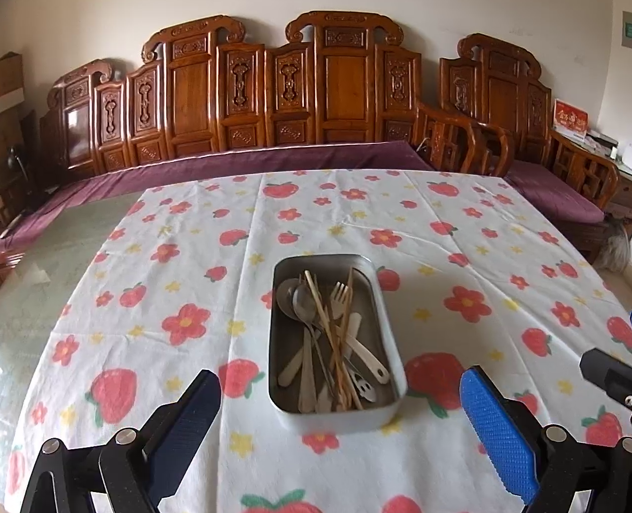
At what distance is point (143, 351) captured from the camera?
33.7 centimetres

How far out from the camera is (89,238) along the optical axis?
572mm

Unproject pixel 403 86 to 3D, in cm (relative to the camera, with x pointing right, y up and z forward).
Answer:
(38.4, 79.7, 122.3)

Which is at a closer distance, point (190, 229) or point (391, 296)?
point (391, 296)

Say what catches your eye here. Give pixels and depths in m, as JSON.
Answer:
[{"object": "white tablecloth", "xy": [467, 256], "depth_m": 0.474}, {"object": "metal tin", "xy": [282, 416], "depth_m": 0.232}, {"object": "carved wooden bench", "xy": [322, 91], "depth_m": 1.235}, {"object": "fork", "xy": [339, 296], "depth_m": 0.384}]

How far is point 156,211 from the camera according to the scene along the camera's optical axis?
63.7 centimetres

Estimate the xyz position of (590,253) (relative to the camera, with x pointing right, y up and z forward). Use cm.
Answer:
(125.9, 5.5, 99.5)

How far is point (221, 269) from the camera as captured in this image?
462 millimetres

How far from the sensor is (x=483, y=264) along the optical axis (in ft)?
1.50

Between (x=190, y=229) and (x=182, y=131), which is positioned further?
(x=182, y=131)

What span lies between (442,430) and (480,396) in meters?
0.21

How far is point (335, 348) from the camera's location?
0.32 m

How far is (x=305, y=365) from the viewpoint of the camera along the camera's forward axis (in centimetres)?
31.6

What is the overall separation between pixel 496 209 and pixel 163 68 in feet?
4.89

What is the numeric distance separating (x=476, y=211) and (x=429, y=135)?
0.71 metres

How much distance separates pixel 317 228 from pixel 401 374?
33.8 cm

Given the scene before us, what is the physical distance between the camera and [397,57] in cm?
116.1

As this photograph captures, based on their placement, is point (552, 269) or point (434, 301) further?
point (552, 269)
